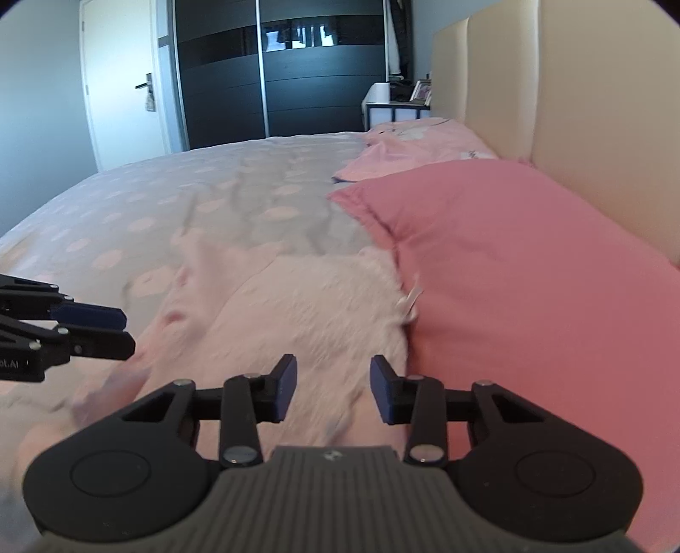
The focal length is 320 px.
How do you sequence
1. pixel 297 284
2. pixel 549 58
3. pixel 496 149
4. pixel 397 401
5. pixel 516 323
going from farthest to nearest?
pixel 496 149
pixel 549 58
pixel 297 284
pixel 516 323
pixel 397 401

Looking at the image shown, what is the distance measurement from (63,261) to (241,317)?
564 millimetres

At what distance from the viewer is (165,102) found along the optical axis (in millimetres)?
1898

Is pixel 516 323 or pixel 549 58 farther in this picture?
pixel 549 58

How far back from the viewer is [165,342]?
220 mm

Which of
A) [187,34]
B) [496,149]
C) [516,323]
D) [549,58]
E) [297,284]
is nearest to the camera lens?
[516,323]

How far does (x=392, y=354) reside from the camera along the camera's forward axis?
0.223m

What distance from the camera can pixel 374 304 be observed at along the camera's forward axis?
0.827 ft

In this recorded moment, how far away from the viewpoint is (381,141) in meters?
0.751

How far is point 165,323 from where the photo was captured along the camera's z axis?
245mm

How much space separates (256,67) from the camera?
1.839m

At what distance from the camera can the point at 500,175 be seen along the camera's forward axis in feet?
1.281

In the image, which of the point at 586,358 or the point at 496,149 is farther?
the point at 496,149

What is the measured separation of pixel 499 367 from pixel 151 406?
0.646ft

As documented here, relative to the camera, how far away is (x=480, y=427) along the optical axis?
0.069 metres

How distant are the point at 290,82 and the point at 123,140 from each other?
1.493m

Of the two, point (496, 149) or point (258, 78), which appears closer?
point (496, 149)

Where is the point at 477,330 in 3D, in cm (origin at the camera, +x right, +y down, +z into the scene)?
(10.4, 3.2, 21.7)

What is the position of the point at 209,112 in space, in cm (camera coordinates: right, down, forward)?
(-95.6, -132.5, 202.5)

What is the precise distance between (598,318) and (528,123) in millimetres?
604

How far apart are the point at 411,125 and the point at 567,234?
877 mm

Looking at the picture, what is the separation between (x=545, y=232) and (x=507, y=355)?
151mm

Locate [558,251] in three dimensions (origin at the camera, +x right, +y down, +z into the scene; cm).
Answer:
(20.1, -3.2, 23.6)
